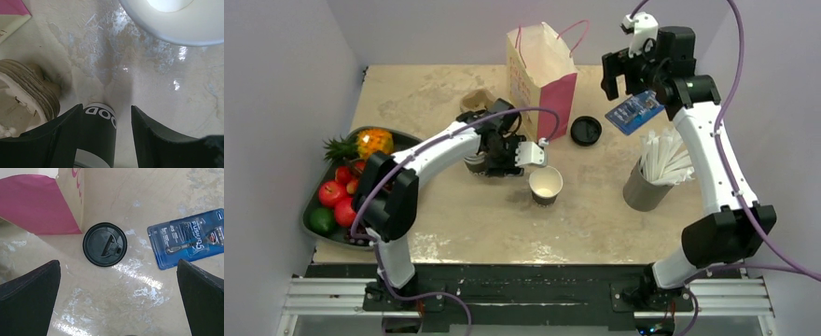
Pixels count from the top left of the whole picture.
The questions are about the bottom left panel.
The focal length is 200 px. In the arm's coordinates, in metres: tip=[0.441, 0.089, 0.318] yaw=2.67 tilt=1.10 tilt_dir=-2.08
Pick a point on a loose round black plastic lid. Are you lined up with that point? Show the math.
Loose round black plastic lid: pixel (104, 244)
Spot straight below the gripper: (111, 278)
Error right in the picture ~ -0.014 m
Error up in the picture ~ 0.069 m
Picture right, in the arm's axes = (cos(yaw), sin(yaw)) = (cos(2.67), sin(2.67)) = (-0.891, 0.454)
Picture up, in the arm's axes = (-sin(yaw), cos(yaw)) = (-0.454, -0.891)
Move = error right * picture right + error up * picture up = -0.014 * (-0.891, 0.454) + 0.069 * (-0.454, -0.891) = (-0.019, -0.068) m
New position = tip + move = (0.441, 0.089) + (-0.019, -0.068) = (0.422, 0.021) m
Length of the move = sqrt((-0.019)**2 + (-0.068)**2) = 0.071 m
Lined up (within 0.02 m)? 0.071 >= 0.02, so no
